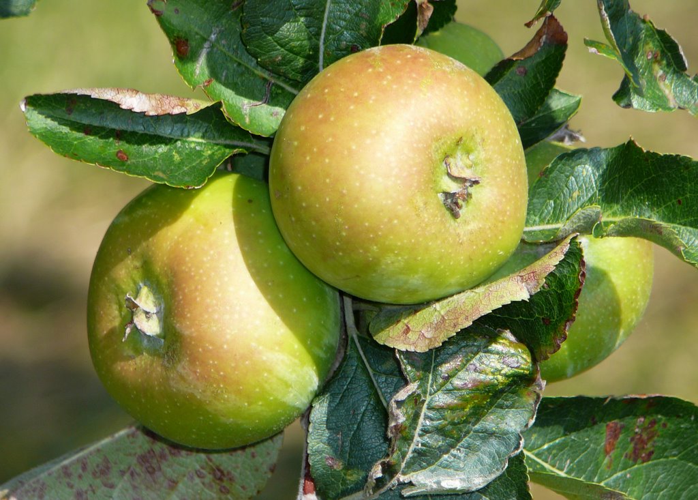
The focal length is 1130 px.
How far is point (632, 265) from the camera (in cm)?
34.0
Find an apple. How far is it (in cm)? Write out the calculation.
Location: (208, 316)
Edge pixels: (154, 186), (259, 438)
Apparent span = √((259 - 154)² + (438 - 186)²) = 273 px
Physical span ≈ 7.4 cm
Distance = focal length × physical span / apparent span = 1130 × 7.4 / 273 = 30.6 cm
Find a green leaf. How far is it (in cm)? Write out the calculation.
Location: (138, 133)
Edge pixels: (24, 114), (267, 151)
Apparent span = √((267 - 24)² + (151 - 114)²) = 246 px
Physical span ≈ 6.5 cm
Distance = focal length × physical span / apparent span = 1130 × 6.5 / 246 = 29.9 cm
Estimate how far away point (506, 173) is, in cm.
29.0
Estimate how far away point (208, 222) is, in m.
0.308
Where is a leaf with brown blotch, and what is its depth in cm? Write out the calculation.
Location: (460, 307)
Edge pixels: (377, 342), (569, 246)
Apparent span = √((569 - 377)² + (342 - 246)²) = 215 px
Physical span ≈ 5.4 cm
Distance = focal length × physical span / apparent span = 1130 × 5.4 / 215 = 28.4 cm
